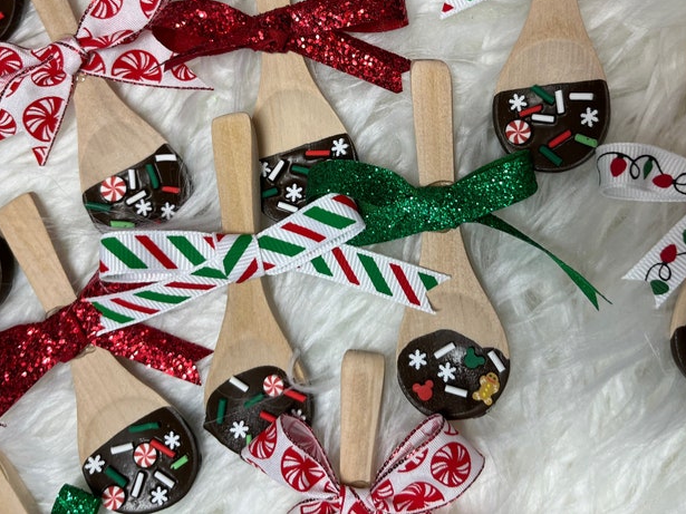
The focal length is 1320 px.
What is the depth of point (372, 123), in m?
0.345
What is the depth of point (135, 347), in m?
0.355
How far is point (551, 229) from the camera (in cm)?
33.4
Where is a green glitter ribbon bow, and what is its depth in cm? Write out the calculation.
Location: (435, 202)
Endpoints: (308, 180), (607, 300)
Span in the image = sqrt((607 - 308)^2 + (300 - 180)^2) = 322 px
Actual span: about 8.0 cm
Depth = focal length * actual span / span in the image = 1320 * 8.0 / 322 = 32.8 cm
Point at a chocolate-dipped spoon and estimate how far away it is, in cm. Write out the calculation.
Location: (461, 304)
Endpoints: (431, 60), (457, 418)
Span in the image = sqrt((457 - 431)^2 + (418 - 60)^2) = 359 px
Actual span: about 9.1 cm
Depth = focal length * actual span / span in the image = 1320 * 9.1 / 359 = 33.5 cm
